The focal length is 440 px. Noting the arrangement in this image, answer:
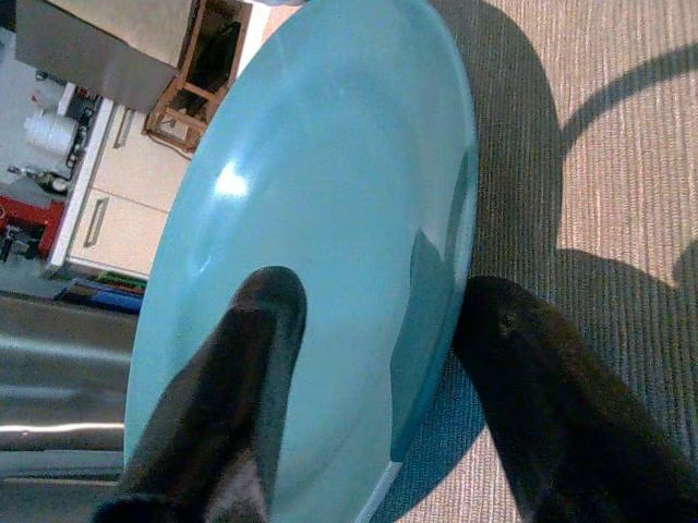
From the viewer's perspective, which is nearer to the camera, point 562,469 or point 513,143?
point 562,469

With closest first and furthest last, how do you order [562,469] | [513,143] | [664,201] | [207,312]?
1. [562,469]
2. [664,201]
3. [513,143]
4. [207,312]

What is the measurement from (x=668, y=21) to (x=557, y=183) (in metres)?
0.039

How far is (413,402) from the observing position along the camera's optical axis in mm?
86

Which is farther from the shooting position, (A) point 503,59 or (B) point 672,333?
(A) point 503,59

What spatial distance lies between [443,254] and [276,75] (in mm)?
149

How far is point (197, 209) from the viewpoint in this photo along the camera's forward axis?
0.820ft

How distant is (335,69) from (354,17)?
24 millimetres

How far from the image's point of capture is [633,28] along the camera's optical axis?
9.9cm

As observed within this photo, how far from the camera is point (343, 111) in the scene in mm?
176

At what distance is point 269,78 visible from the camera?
8.38 inches

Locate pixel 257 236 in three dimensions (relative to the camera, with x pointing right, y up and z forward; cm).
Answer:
(-4.4, 0.9, 21.6)

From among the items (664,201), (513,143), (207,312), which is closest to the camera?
(664,201)

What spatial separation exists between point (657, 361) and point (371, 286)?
0.247 feet

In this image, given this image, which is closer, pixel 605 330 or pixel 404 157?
pixel 605 330

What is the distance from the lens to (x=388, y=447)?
0.089 metres

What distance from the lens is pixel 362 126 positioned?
6.40 inches

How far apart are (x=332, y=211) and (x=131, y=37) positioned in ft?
4.373

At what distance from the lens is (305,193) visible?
0.190 meters

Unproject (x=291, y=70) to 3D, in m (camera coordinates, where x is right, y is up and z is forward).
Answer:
(-0.026, 0.084, 0.201)

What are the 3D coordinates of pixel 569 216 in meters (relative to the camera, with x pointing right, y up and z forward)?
(0.050, 0.009, 0.100)

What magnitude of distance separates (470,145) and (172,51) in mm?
1424

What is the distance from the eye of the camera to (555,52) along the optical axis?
0.369 feet
